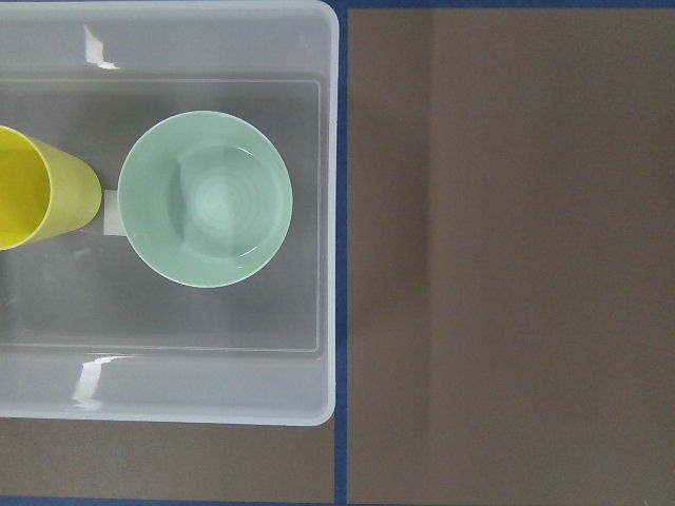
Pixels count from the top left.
What's the distance from my viewpoint to the spot at [11, 436] in inches?
15.9 in
how far the spot at [230, 307] from the spot at [624, 101]
I need it in inches.
13.4 in
Is the spot at [208, 249] nearer than 30 in to the camera or not? Yes or no?
yes
Could you work out the distance between the spot at [204, 317] and the spot at [422, 265] in inches?
7.0 in
Next, the distance between the spot at [299, 177] and the spot at [208, 249]. I need it in inches.
3.6 in
camera to the spot at [299, 177] distance pls
I need it in inches.
15.0 in
